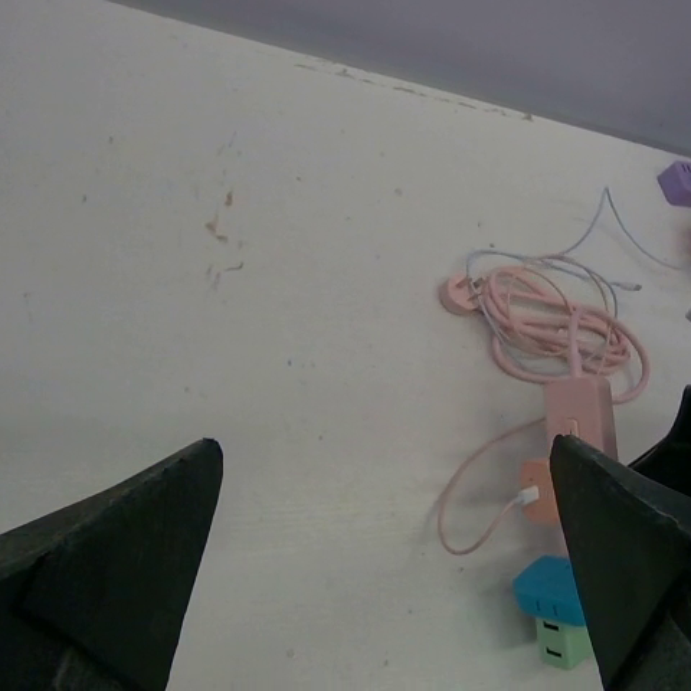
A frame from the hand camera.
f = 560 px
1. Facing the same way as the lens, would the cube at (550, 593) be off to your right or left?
Right
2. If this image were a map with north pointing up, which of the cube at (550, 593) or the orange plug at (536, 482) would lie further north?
The orange plug
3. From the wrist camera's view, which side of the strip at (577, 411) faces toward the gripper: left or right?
Left
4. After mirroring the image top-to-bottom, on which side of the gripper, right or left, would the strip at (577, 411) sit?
Right
